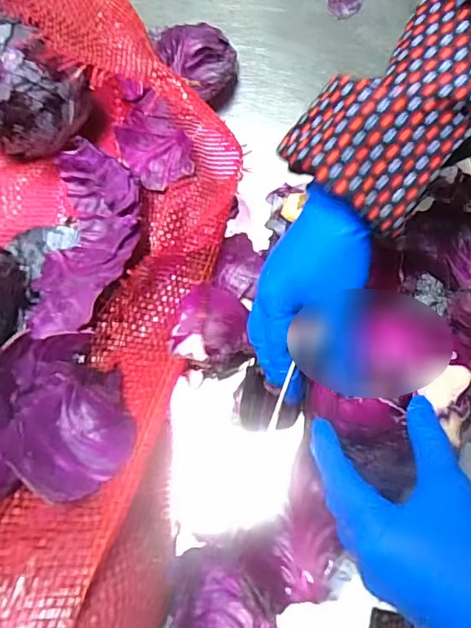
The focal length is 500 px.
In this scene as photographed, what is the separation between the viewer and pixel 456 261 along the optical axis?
44.5 centimetres

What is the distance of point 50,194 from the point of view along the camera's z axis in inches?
19.07

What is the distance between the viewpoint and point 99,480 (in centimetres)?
34.8

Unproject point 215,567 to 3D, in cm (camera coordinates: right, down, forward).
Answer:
(-0.8, 17.0, 39.9)

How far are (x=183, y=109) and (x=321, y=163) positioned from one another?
173 mm

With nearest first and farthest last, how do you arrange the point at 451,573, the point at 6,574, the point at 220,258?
the point at 451,573
the point at 6,574
the point at 220,258

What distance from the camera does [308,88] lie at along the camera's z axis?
0.497 metres

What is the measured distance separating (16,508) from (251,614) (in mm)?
172

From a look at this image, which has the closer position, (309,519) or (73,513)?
(73,513)

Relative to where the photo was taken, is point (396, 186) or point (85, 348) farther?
point (85, 348)

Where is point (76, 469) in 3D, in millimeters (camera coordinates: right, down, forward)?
(-92, 88, 345)

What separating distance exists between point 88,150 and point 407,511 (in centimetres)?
37.9

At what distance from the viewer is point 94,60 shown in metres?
0.390

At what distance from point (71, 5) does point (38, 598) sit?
406 mm

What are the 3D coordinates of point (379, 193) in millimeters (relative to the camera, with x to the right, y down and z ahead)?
(78, -66, 254)

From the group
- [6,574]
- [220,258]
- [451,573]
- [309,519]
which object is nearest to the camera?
[451,573]

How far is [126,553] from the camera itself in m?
0.342

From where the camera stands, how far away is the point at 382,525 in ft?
0.853

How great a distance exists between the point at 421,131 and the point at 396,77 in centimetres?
4.0

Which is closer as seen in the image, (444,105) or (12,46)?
(444,105)

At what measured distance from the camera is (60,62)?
40.0cm

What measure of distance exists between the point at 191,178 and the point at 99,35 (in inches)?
5.57

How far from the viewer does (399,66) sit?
25.5 cm
